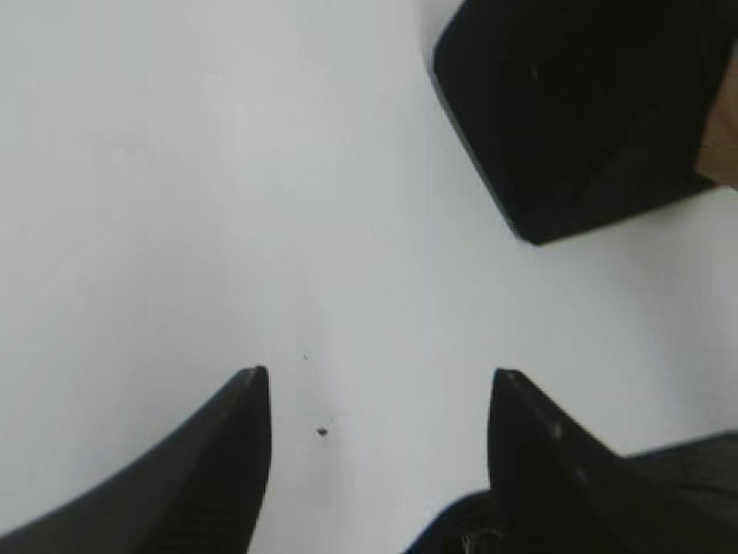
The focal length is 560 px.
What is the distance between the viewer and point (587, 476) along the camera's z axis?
0.260ft

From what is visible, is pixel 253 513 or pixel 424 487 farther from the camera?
pixel 424 487

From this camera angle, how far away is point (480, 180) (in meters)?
0.330

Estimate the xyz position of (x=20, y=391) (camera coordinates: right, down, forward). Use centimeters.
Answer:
(-15.4, 5.7, 24.9)

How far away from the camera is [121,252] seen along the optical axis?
0.921ft

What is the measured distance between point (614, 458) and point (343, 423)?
190 millimetres

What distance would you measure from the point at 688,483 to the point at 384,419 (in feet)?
0.493

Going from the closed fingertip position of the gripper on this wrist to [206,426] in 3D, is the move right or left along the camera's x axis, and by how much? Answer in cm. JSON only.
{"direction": "left", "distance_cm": 2.9}

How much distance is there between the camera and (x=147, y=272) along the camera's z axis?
278 mm

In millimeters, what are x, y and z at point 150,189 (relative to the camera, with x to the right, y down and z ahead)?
(-116, -37, 296)

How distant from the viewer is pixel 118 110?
314 mm

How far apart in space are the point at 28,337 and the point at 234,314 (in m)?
0.091

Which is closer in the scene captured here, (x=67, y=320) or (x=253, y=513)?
(x=253, y=513)

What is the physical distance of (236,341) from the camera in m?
0.271

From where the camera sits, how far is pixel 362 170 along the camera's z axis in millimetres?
320

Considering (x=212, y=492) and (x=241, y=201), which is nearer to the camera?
(x=212, y=492)

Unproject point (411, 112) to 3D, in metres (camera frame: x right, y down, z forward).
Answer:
(0.023, -0.090, 0.342)

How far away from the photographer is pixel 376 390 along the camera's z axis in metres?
0.270

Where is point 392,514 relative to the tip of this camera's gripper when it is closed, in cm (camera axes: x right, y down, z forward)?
(0.7, 7.9, 13.1)

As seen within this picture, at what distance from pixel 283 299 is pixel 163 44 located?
0.175 meters

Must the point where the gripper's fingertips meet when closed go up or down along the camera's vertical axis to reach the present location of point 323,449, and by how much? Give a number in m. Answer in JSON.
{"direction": "down", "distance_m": 0.053}

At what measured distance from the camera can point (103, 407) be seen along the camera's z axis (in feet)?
0.830

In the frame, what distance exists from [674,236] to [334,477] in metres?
0.234

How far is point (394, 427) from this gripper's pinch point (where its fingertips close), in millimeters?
152

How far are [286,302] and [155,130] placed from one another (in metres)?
0.123
